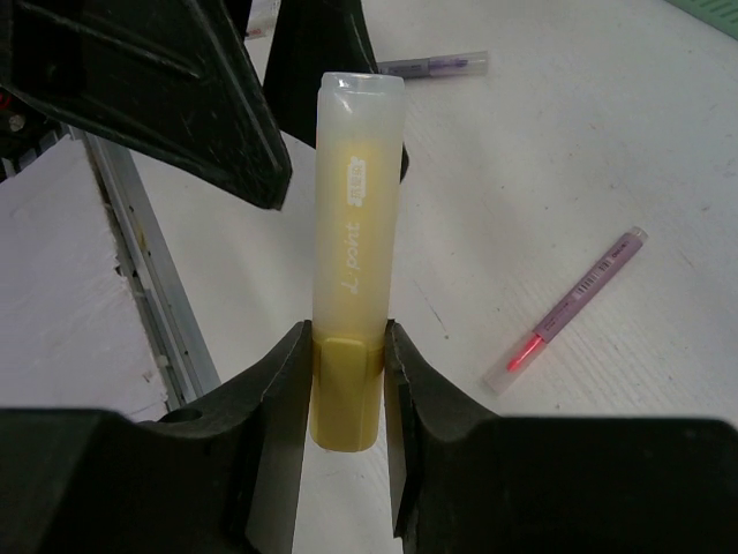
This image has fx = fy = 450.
Depth estimate for the point at (438, 501), please. Report lengths in cm.
5.4
please estimate depth for the point at (277, 119)
Report lengths in cm.
19.0
What's the depth to the point at (156, 350)? Report lengths in cm.
34.3
Based on this photo, what's the distance between the point at (458, 69) and the point at (642, 345)? Report lengths in cm.
20.9
Quick check: how far is the point at (438, 501) from the point at (277, 119)? Report lengths in cm.
17.3
